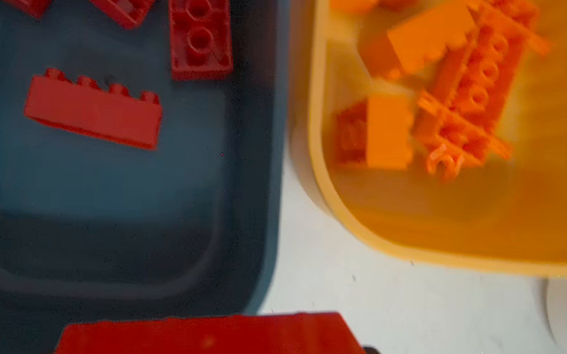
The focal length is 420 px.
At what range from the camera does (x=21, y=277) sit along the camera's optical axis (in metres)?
0.202

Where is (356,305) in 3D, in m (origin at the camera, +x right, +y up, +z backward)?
(0.038, -0.067, -0.257)

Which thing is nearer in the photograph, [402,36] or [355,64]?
[402,36]

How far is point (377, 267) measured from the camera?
26.1cm

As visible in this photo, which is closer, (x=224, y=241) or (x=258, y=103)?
(x=258, y=103)

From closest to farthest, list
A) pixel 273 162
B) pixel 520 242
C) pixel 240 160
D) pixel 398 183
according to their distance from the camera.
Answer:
1. pixel 273 162
2. pixel 240 160
3. pixel 520 242
4. pixel 398 183

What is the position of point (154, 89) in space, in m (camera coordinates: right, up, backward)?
(-0.072, 0.046, -0.225)

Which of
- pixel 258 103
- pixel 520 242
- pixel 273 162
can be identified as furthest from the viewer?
pixel 520 242

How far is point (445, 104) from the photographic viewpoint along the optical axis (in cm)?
24.4

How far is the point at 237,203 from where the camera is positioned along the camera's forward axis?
0.216 metres

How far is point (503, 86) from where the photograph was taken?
25.7 cm

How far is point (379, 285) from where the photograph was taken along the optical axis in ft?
0.858

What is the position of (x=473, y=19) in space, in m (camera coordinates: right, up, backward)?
(0.098, 0.080, -0.242)

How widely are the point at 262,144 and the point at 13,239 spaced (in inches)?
5.46

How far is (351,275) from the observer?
0.842 ft

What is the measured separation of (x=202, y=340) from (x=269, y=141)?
0.102 m

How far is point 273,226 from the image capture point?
0.175 metres

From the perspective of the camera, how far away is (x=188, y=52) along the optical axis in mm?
211

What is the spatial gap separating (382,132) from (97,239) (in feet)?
0.500

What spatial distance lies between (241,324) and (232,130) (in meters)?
0.146

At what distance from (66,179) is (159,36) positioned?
90 millimetres

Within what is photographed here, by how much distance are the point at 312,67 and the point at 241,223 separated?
0.078m
